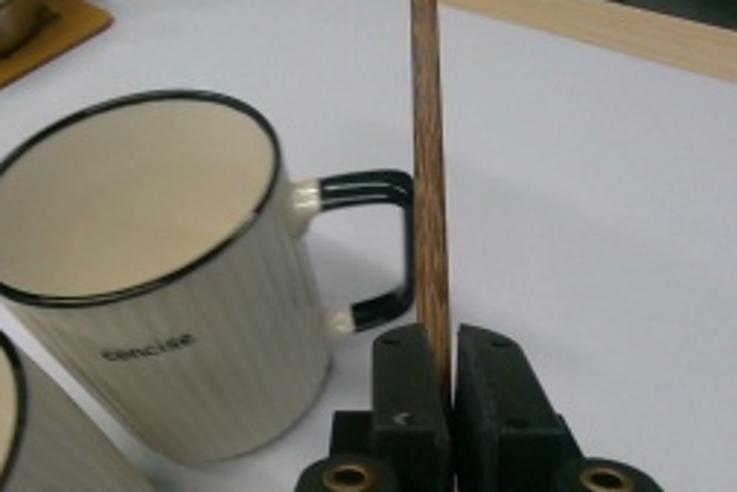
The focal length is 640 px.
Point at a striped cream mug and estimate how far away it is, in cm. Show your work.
Pixel: (141, 216)
Edge pixels: (79, 114), (327, 361)
Size in the image = √((327 - 79)² + (361 - 114)²) = 350 px
Physical size ≈ 11.3 cm
Depth = focal length × physical size / size in the image = 640 × 11.3 / 350 = 20.7 cm
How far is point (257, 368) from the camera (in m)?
0.193
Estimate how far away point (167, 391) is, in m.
0.182
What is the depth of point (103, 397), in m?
0.192
